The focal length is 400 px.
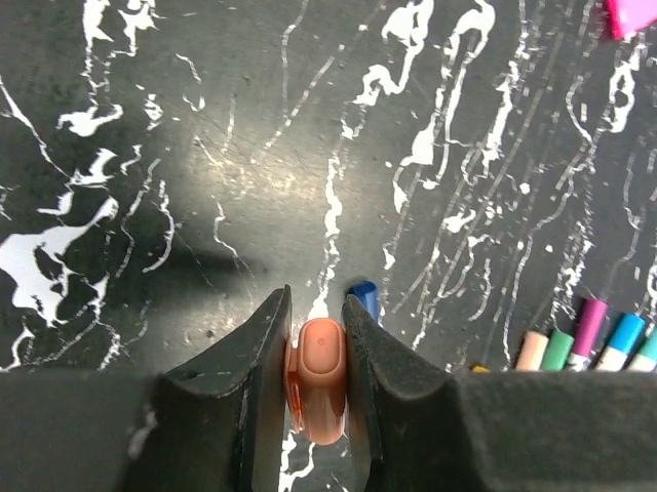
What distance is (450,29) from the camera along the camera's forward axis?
20.7 centimetres

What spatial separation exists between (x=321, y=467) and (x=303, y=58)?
0.218 metres

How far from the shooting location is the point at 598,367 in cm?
30.4

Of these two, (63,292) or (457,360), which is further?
(457,360)

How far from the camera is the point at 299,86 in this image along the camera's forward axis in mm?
184

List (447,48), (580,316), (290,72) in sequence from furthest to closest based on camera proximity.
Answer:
1. (580,316)
2. (447,48)
3. (290,72)

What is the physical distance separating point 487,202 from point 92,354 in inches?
8.67

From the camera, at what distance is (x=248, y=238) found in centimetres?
18.9

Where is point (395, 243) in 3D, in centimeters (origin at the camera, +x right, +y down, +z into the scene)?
(4.0, -0.3, 22.0)

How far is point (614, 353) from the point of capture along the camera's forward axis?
0.303 meters

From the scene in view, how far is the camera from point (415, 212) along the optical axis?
221 mm

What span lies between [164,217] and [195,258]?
2.3 centimetres

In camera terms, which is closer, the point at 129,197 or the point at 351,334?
the point at 351,334

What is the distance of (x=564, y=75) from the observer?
24.2cm

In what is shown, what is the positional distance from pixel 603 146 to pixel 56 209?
316 millimetres

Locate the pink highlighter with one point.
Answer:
[634, 15]

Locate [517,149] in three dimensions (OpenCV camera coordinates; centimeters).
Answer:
(11.7, -5.9, 23.9)

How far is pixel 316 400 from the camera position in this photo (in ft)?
0.370
